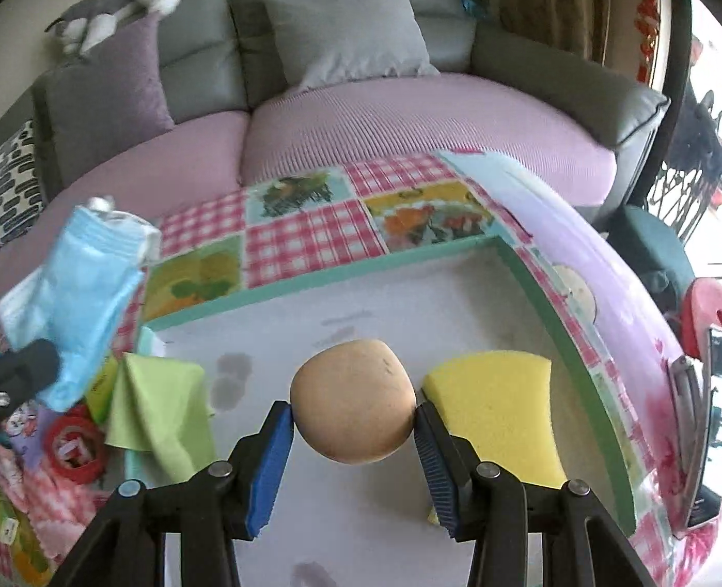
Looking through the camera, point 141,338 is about 20 centimeters away.
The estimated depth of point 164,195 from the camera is 42 centimeters.
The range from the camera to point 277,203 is 34 centimeters.
